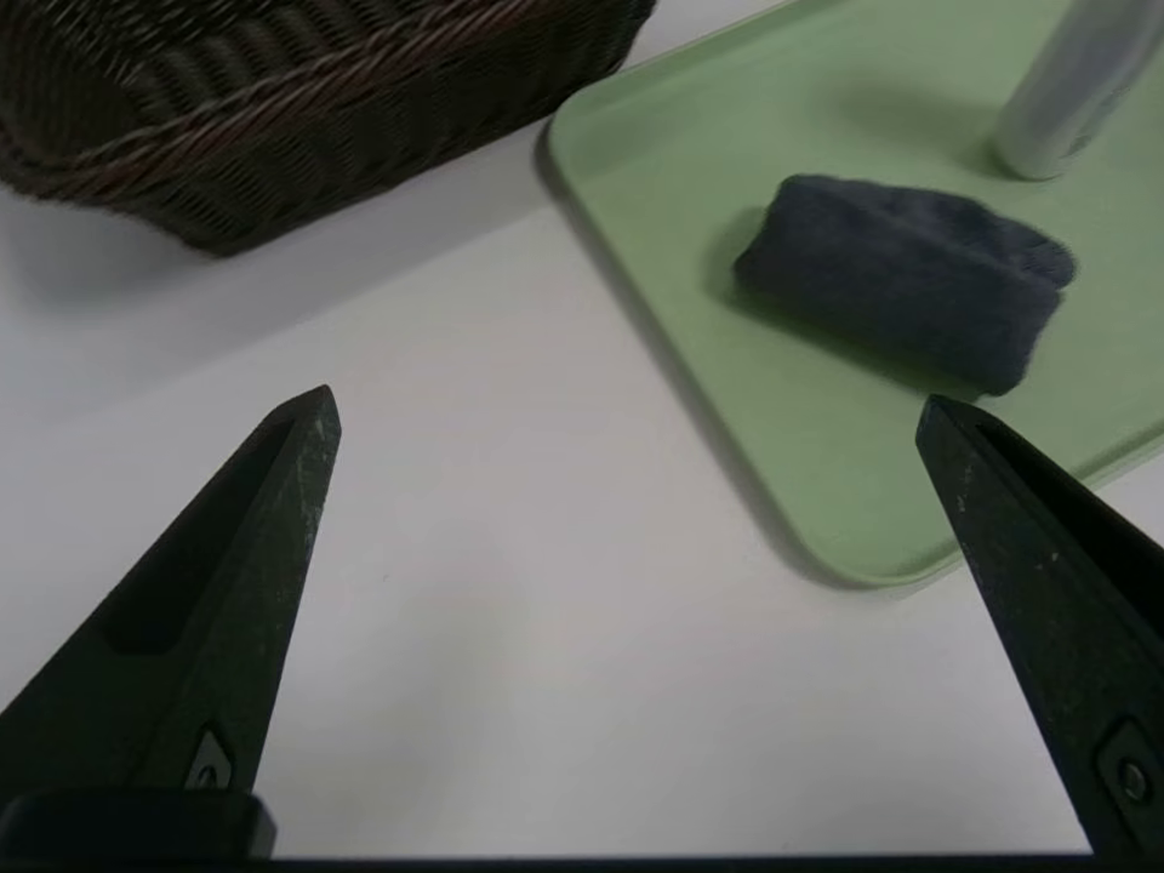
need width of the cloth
7 cm
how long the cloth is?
11 cm
